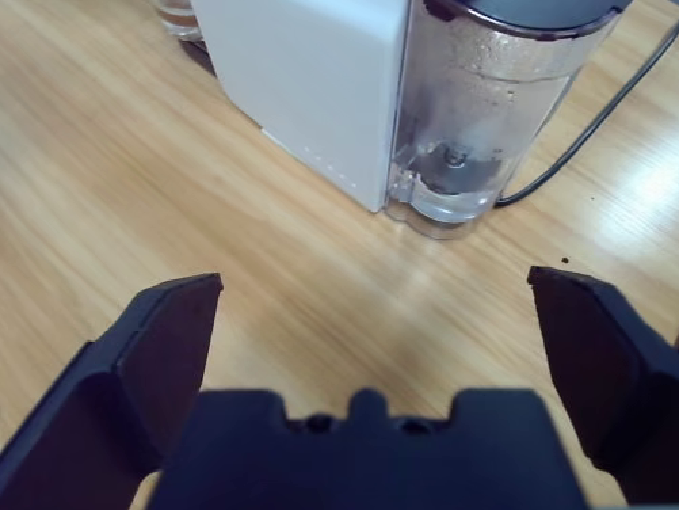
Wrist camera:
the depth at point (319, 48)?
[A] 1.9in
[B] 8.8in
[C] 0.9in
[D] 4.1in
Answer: [B]
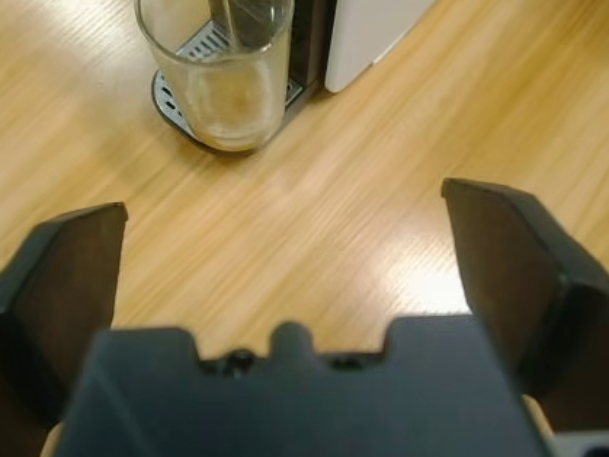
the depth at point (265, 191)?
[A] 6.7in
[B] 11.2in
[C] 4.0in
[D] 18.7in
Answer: [B]
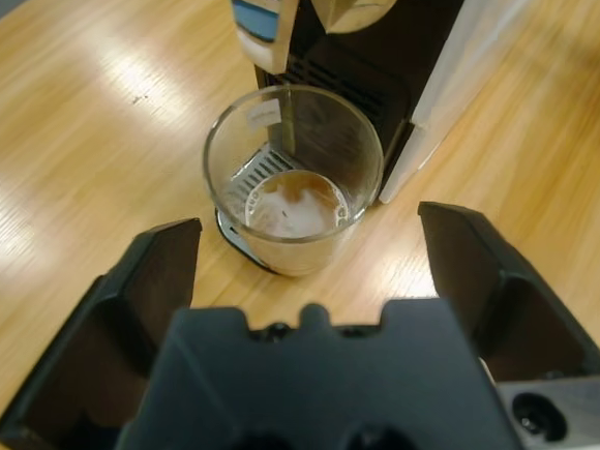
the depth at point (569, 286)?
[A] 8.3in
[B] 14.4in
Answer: [A]
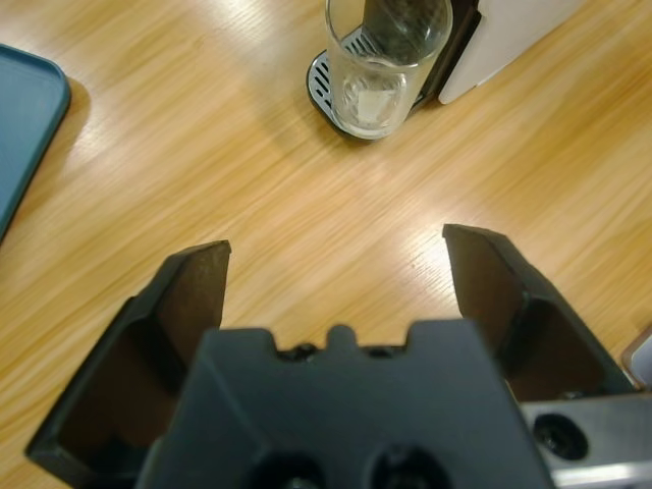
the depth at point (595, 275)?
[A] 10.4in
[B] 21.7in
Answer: [A]
